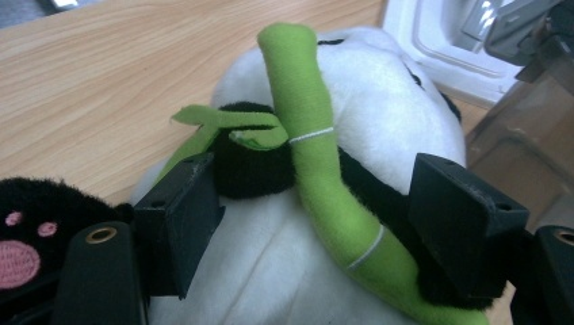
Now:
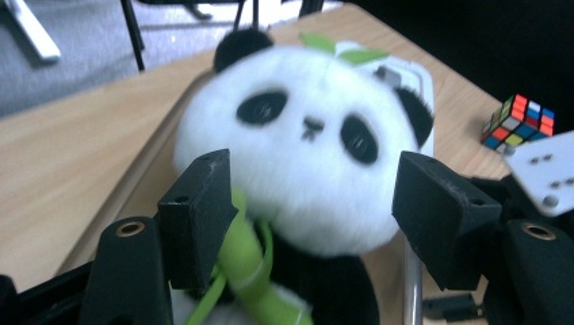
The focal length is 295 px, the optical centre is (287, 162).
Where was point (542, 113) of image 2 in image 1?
out of view
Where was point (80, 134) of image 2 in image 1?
[106, 46]
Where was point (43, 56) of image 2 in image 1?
[59, 5]
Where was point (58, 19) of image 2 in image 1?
out of view
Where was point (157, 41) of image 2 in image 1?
out of view
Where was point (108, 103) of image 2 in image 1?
[138, 13]
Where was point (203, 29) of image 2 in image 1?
out of view
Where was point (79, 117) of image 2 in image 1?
[103, 27]
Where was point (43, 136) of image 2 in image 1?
[62, 47]
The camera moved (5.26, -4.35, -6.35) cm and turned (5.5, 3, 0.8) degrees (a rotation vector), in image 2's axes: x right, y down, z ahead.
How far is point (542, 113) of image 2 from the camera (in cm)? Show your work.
Same point in image 1: out of view, so can't triangulate
Depth ~ 38.6 cm
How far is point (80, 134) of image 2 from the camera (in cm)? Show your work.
Same point in image 1: (106, 46)
Lens distortion: small
Without the rotation = (106, 46) rotated by (-5.5, -3, -0.8) degrees = (89, 77)
Parallax in y = 77 - 134 = -57 px
Pixels from centre = 77 - 162 = -85 px
Depth = (focal length * move down - pixels from centre * move ahead) / parallax = (295 * (-4.35) - (-85) * (-6.35)) / (-57) = (-1283.25 - 539.75) / (-57) = -1823 / (-57) = 32.0 cm
